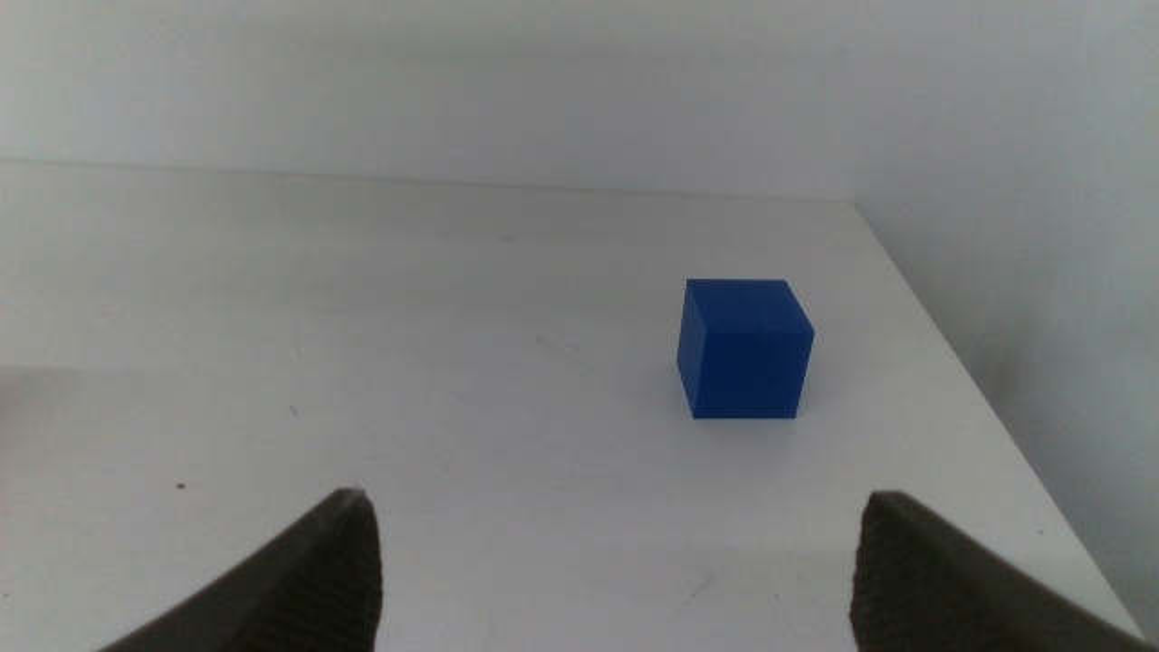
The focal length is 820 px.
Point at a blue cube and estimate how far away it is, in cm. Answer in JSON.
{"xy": [747, 328], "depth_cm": 37.9}
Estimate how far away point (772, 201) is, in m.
0.657
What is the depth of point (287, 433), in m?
0.373
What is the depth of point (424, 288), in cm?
49.4
